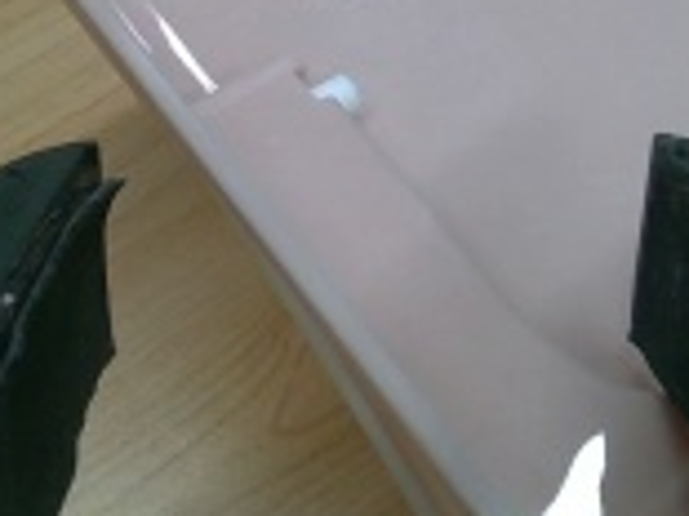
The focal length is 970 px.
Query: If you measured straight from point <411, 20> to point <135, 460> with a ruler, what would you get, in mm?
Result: about 110 millimeters
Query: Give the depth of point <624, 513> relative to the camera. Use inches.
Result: about 3.4 inches
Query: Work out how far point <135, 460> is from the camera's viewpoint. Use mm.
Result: about 196 millimeters
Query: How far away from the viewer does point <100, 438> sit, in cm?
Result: about 19.7 centimeters
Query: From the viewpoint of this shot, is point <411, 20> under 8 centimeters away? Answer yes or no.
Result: no
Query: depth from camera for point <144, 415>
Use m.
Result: about 0.200 meters
